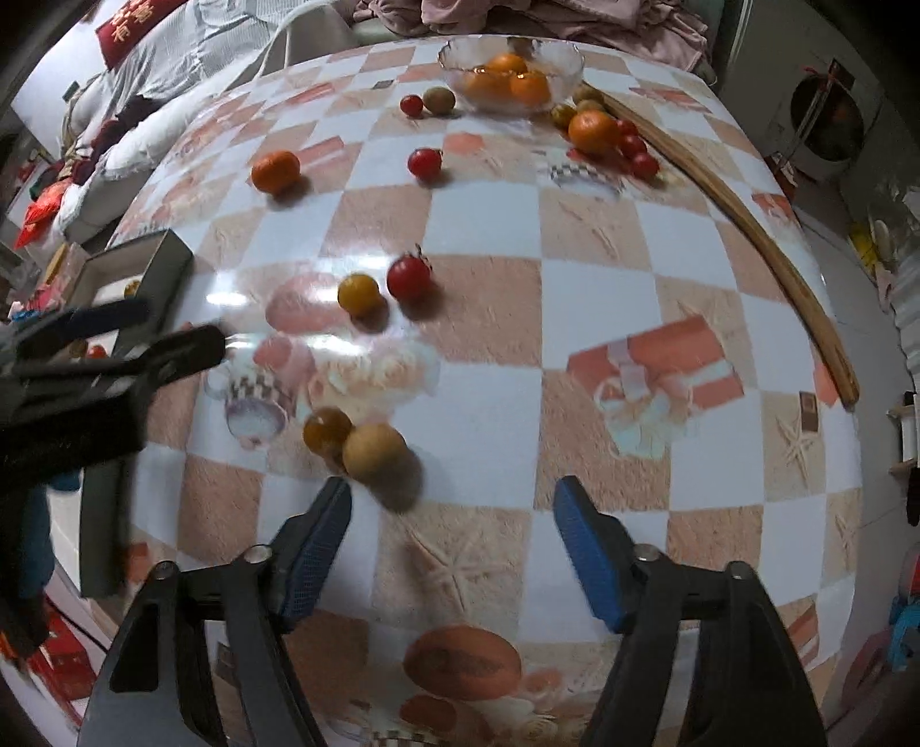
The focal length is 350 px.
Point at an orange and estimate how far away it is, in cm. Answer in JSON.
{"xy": [276, 171], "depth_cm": 19.9}
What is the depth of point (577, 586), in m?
0.131
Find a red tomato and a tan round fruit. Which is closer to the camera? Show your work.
Red tomato: at (409, 277), depth ≈ 16.3 cm
Tan round fruit: at (374, 453), depth ≈ 13.6 cm
Depths: 13.6 < 16.3
Answer: tan round fruit
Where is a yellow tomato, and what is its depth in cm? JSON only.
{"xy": [358, 295], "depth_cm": 16.5}
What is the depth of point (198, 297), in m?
0.202
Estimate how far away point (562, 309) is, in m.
0.168
